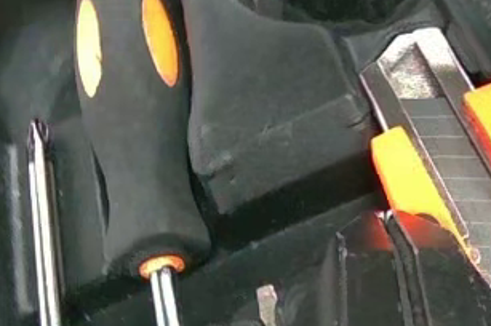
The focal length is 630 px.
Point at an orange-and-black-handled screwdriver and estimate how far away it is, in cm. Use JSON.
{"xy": [131, 80], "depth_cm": 13.5}
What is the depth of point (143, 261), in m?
0.12
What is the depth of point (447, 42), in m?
0.12
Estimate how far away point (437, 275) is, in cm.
8.0
